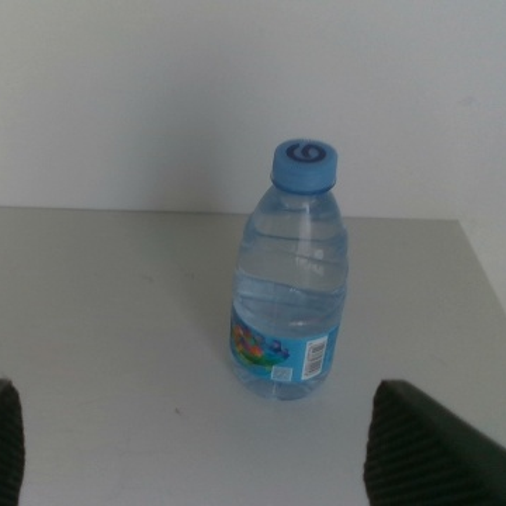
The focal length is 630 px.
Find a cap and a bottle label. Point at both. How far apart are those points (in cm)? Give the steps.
Cap: pixel (302, 174), depth ~ 33.0 cm
Bottle label: pixel (291, 360), depth ~ 37.4 cm
Gap in the image plane ~ 10.4 cm
Depth gap = 37.4 - 33.0 = 4.4 cm
Straight-line distance = sqrt(gap in the image plane**2 + depth gap**2) = sqrt(10.4**2 + 4.4**2) = 11.3 cm
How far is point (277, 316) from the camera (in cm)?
36.3
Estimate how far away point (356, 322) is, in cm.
45.3
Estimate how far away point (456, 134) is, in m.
0.49
